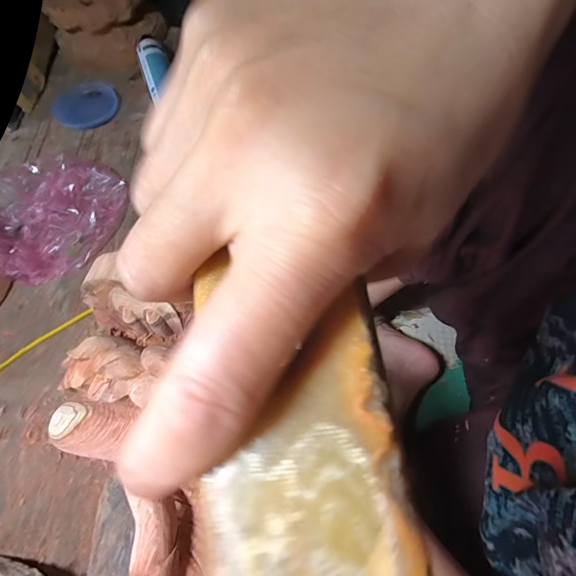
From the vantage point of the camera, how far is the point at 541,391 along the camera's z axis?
0.238m

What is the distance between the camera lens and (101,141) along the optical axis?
0.717 meters

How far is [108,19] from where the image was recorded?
2.445 feet

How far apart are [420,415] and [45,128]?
0.926 metres

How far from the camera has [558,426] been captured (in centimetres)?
22.8

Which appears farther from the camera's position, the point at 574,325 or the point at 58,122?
the point at 58,122

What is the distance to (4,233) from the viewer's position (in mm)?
562

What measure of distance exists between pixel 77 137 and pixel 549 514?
0.921 meters

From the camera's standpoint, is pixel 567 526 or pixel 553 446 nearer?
pixel 567 526

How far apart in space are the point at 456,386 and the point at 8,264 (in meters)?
0.699

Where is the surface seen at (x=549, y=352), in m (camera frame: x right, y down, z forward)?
(0.199, 0.049, 0.260)

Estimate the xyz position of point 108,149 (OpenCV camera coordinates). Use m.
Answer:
(-0.373, -0.287, 0.705)

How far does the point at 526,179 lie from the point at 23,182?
736mm

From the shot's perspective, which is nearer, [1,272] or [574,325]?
[574,325]

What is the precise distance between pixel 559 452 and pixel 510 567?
114 millimetres

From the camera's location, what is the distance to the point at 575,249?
0.246m

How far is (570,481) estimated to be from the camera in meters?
0.224

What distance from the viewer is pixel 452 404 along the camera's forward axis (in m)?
0.453

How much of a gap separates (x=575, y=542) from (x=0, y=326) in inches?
28.42

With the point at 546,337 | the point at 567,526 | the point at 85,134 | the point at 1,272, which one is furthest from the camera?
the point at 85,134

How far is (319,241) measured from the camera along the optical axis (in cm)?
6.8

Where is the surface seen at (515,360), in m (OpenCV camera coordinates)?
(0.222, 0.070, 0.332)

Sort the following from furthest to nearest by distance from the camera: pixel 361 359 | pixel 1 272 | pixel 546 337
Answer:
pixel 1 272 → pixel 546 337 → pixel 361 359
